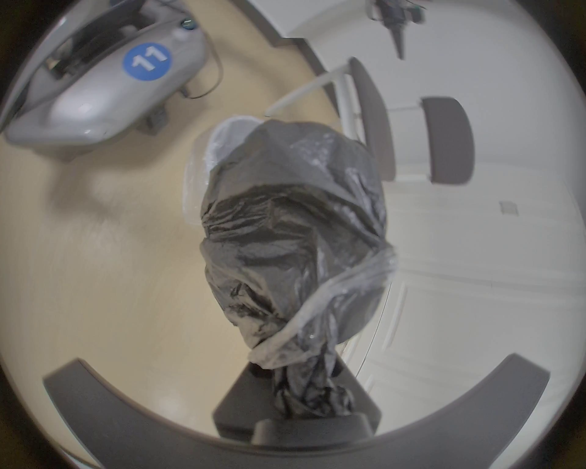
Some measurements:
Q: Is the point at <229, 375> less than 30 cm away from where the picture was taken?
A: No
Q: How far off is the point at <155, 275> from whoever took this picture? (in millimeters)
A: Approximately 370 mm.
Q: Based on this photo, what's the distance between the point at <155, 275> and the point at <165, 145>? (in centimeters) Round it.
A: ~39 cm
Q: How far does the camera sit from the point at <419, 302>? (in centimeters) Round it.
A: That's 50 cm.
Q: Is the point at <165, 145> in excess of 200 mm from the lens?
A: Yes
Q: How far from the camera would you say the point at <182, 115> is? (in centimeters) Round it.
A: The depth is 37 cm.
